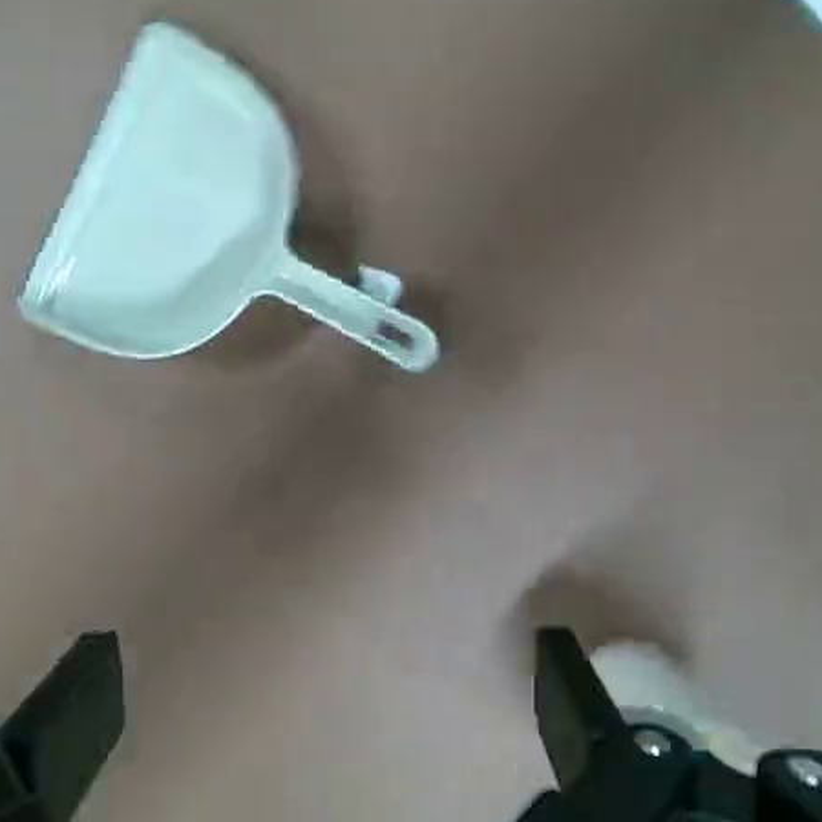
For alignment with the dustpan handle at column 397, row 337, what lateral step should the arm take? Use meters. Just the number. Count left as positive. -0.023
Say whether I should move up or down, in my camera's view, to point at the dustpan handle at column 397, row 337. up
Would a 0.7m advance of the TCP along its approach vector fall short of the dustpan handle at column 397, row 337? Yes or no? No
